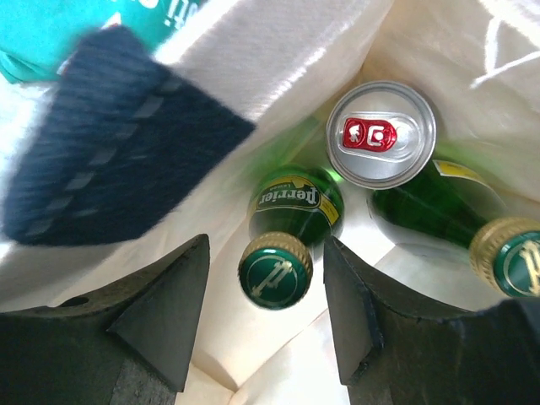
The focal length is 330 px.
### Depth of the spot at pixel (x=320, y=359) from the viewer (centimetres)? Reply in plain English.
The distance from the camera to the spot at pixel (x=320, y=359) is 27 cm.

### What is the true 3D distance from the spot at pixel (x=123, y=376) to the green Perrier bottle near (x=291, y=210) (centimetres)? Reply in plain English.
The straight-line distance between the spot at pixel (x=123, y=376) and the green Perrier bottle near (x=291, y=210) is 11 cm.

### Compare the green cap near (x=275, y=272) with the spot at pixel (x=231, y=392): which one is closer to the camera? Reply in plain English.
Of the two, the green cap near (x=275, y=272) and the spot at pixel (x=231, y=392), the one nearest the camera is the green cap near (x=275, y=272).

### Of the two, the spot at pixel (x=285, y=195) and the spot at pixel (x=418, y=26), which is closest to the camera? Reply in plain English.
Of the spot at pixel (x=285, y=195) and the spot at pixel (x=418, y=26), the one in front from the camera's view is the spot at pixel (x=418, y=26).

